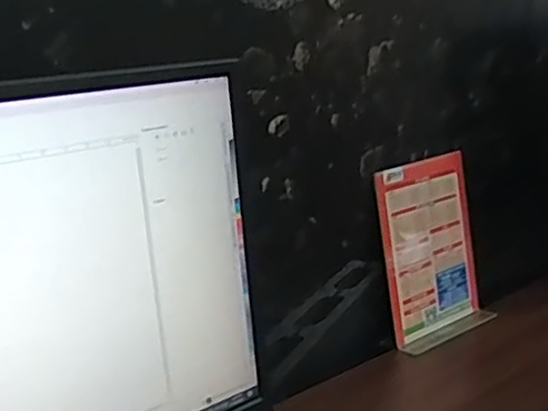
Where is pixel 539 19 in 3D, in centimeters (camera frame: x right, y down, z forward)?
(36.0, -25.2, 95.8)

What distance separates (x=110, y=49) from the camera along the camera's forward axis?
1.968 feet

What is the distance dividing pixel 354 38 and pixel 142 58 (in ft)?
0.82

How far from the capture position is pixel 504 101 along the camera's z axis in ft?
2.96

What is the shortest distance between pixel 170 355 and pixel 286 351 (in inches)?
10.55

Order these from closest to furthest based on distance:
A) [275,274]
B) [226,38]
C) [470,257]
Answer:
[226,38] → [275,274] → [470,257]

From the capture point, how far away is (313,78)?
733 mm

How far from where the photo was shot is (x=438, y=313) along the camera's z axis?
879 mm

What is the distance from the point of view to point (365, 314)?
828 millimetres

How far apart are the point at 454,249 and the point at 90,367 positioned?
53.5cm

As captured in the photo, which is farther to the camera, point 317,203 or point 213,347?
point 317,203

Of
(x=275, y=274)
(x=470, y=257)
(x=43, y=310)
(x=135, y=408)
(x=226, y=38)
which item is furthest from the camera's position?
(x=470, y=257)

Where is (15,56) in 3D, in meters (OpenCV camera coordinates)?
(-0.201, -0.116, 0.554)

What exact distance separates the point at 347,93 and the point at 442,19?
161 mm

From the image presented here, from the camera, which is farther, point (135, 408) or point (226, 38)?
point (226, 38)

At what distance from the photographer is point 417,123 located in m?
0.84

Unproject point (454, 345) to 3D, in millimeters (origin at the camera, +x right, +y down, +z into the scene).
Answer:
(227, 176, 892)

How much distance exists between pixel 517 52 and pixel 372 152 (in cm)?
27.0

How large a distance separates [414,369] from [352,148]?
0.31 meters

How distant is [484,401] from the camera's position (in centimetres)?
76.1

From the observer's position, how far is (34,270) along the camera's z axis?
1.505 ft

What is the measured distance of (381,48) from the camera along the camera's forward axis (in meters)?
0.78

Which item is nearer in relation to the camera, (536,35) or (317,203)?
(317,203)
